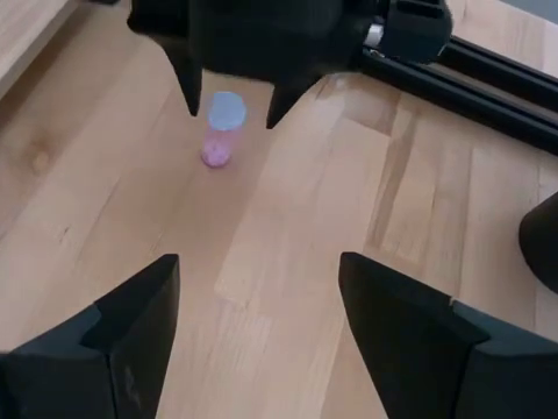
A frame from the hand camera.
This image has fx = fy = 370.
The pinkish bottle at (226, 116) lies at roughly 24.4 cm from the camera.
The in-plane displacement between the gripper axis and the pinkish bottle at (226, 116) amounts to 1.7 cm left and 2.6 cm up.
